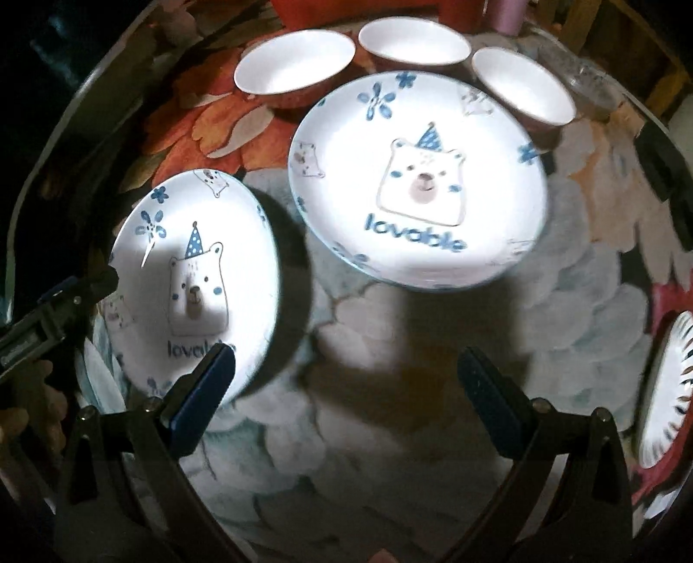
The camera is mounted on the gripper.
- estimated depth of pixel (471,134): 0.184 meters
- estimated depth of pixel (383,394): 0.168 meters
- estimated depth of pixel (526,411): 0.059 meters
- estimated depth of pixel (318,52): 0.199 meters
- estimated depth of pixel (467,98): 0.171 meters
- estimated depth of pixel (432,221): 0.178 meters
